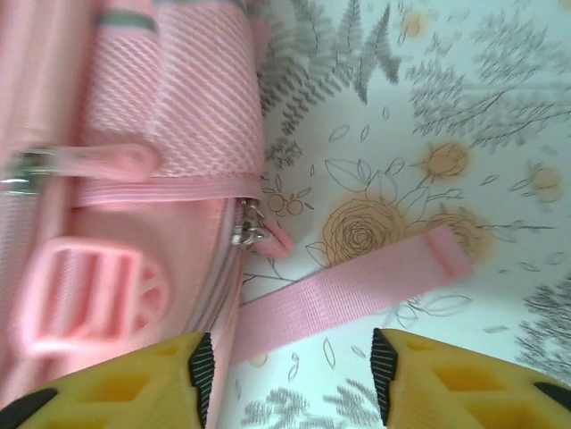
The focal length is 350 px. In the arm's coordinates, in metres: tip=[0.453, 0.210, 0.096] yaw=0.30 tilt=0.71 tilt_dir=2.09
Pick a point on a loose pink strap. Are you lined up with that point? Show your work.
Loose pink strap: pixel (357, 286)
Going straight down, the gripper lands at: (321, 327)
Error right in the picture ~ 0.018 m
Error up in the picture ~ 0.018 m
Picture right, in the arm's axes = (cos(yaw), sin(yaw)) = (cos(0.30), sin(0.30)) = (0.955, 0.296)
Picture up, in the arm's axes = (-sin(yaw), cos(yaw)) = (-0.296, 0.955)
Move = error right * picture right + error up * picture up = 0.018 * (0.955, 0.296) + 0.018 * (-0.296, 0.955) = (0.012, 0.023) m
Goal = tip + move = (0.453, 0.210) + (0.012, 0.023) = (0.465, 0.233) m
Length of the move = sqrt(0.012**2 + 0.023**2) = 0.026 m
Lined up (within 0.02 m)? 0.026 >= 0.02, so no
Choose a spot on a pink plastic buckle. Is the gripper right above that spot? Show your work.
Pink plastic buckle: pixel (86, 290)
Going straight down, the gripper lands at: (321, 327)
Error right in the picture ~ -0.062 m
Error up in the picture ~ 0.016 m
Picture right, in the arm's axes = (cos(yaw), sin(yaw)) = (cos(0.30), sin(0.30)) = (0.955, 0.296)
Picture up, in the arm's axes = (-sin(yaw), cos(yaw)) = (-0.296, 0.955)
Move = error right * picture right + error up * picture up = -0.062 * (0.955, 0.296) + 0.016 * (-0.296, 0.955) = (-0.064, -0.003) m
Goal = tip + move = (0.453, 0.210) + (-0.064, -0.003) = (0.389, 0.207) m
Length of the move = sqrt((-0.064)**2 + (-0.003)**2) = 0.064 m
Lined up (within 0.02 m)? 0.064 >= 0.02, so no
